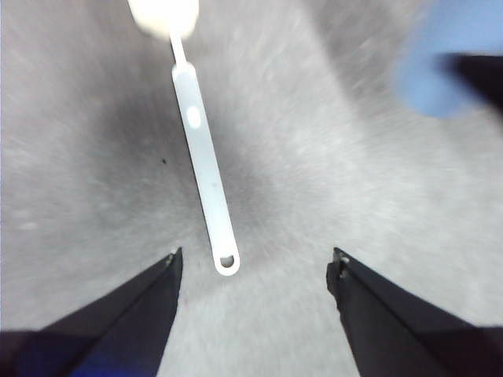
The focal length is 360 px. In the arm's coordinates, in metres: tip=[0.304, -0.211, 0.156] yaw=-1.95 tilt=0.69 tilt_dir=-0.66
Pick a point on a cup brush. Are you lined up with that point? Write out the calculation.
Cup brush: at (203, 161)
Spot straight below the gripper: (215, 280)
Gap right in the picture ≈ -0.014 m
Gap up in the picture ≈ 0.094 m
Picture right, in the arm's axes = (cos(yaw), sin(yaw)) = (cos(-1.95), sin(-1.95)) = (-0.370, -0.929)
Picture up, in the arm's axes = (-sin(yaw), cos(yaw)) = (0.929, -0.370)
Move = gap right × picture right + gap up × picture up = -0.014 × (-0.370, -0.929) + 0.094 × (0.929, -0.370) = (0.093, -0.022) m
New position = tip + move = (0.304, -0.211) + (0.093, -0.022) = (0.397, -0.233) m
Length of the move = √(0.093² + (-0.022)²) = 0.096 m
Lined up (within 0.02 m)? 0.096 ≥ 0.02, so no
